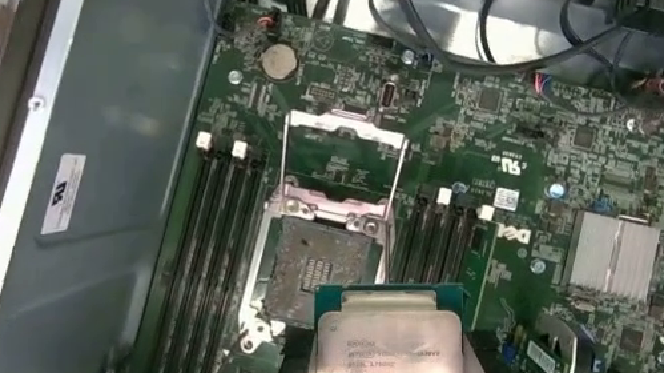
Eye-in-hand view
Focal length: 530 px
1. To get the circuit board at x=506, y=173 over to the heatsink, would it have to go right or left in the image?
right
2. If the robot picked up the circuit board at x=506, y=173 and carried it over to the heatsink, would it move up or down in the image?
down
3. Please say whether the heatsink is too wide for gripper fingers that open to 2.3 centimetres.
yes
